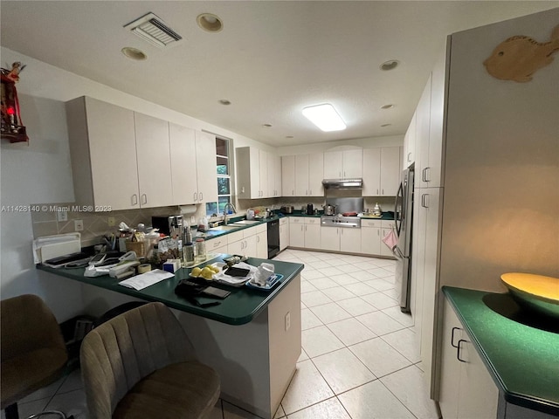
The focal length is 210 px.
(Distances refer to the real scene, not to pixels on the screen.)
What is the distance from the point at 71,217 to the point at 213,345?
1855 mm

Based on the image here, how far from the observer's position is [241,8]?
132 cm

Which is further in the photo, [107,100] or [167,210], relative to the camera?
[167,210]

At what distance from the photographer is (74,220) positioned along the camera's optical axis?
2.06 m

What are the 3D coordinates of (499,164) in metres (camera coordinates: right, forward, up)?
(1.16, 1.12, 0.24)

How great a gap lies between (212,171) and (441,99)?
287cm

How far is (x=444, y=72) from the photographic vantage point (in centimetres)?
119

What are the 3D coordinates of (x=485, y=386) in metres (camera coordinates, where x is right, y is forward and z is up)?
(0.78, 0.81, -0.67)

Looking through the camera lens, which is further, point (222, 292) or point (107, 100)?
point (107, 100)

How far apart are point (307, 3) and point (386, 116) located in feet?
8.60

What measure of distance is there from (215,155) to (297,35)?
7.14 ft

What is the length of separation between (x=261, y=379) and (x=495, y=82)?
6.92 ft

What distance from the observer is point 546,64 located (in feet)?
3.34

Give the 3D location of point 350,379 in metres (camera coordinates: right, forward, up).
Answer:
(0.56, 1.67, -1.33)

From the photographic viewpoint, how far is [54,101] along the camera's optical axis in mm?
1924

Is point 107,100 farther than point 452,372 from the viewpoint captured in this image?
Yes

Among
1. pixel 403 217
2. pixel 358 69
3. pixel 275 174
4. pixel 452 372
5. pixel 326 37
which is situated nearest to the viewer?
pixel 452 372

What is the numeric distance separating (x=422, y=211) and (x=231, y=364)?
177cm

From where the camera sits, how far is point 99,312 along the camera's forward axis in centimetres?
204

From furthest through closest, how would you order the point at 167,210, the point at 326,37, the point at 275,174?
the point at 275,174
the point at 167,210
the point at 326,37

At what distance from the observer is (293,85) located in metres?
2.33

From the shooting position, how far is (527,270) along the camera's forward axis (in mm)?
1131

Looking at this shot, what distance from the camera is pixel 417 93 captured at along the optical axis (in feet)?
8.34
